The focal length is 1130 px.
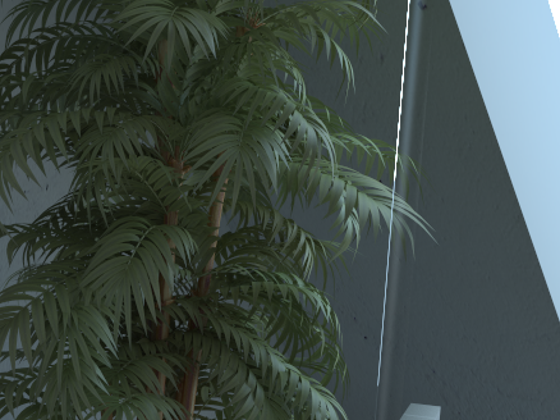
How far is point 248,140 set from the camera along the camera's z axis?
177 cm

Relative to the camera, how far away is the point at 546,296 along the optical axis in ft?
1.55

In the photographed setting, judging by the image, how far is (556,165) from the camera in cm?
47

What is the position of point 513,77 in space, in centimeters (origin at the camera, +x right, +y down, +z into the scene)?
(9, -5, 48)

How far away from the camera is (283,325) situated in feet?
7.48

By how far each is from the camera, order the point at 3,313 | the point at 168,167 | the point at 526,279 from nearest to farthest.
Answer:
the point at 526,279
the point at 3,313
the point at 168,167

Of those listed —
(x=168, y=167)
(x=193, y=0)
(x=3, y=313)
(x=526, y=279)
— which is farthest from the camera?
(x=193, y=0)

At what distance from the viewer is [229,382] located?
1.93 m

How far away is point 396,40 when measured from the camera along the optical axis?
2.71m

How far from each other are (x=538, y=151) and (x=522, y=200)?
2cm

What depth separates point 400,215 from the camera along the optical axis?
49 centimetres

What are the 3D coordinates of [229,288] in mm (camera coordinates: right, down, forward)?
(-95, 148, 2128)

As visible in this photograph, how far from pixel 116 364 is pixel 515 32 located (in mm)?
1551

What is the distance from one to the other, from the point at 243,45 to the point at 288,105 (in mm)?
175

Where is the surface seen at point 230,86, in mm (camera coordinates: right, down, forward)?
(-81, -200, 1844)

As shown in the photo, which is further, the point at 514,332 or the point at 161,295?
the point at 161,295

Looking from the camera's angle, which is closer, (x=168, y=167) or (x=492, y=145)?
(x=492, y=145)

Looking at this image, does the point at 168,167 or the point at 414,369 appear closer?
the point at 414,369

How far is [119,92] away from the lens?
199 cm

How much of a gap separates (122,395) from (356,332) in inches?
63.6

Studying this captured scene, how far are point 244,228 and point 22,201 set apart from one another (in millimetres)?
1066

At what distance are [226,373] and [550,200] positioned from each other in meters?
1.51

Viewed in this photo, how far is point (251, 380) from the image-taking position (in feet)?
6.36
